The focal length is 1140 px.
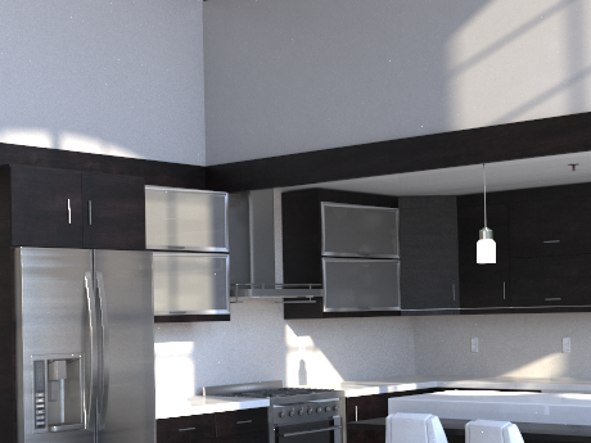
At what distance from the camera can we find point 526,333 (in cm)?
857

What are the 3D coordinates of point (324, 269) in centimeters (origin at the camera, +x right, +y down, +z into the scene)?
(20, 33, 792)

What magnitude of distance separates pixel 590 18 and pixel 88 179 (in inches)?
108

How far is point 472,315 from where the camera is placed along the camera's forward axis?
8900 millimetres

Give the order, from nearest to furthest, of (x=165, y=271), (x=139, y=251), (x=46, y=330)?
(x=46, y=330) → (x=139, y=251) → (x=165, y=271)

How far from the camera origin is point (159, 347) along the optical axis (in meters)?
7.23

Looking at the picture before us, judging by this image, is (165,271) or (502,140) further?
(165,271)

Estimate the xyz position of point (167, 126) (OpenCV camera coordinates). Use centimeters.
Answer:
(-82, -61, 740)

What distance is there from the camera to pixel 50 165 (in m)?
6.67

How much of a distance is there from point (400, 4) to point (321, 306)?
89.4 inches

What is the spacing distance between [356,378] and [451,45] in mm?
3208

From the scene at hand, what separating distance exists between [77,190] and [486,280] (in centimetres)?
355

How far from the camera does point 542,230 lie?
26.7 feet

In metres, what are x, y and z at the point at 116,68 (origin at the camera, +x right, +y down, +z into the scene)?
(-1.10, -0.93, 7.12)

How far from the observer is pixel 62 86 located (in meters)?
6.80

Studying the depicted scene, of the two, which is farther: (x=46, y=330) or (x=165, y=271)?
(x=165, y=271)

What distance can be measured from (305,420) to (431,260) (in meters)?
1.96

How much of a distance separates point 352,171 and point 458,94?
32.3 inches

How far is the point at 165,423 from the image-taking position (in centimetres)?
634

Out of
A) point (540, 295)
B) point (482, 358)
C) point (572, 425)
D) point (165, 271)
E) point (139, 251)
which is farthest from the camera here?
point (482, 358)

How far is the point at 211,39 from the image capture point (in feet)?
25.1

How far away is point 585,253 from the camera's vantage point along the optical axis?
26.0ft

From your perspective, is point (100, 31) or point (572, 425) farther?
point (100, 31)
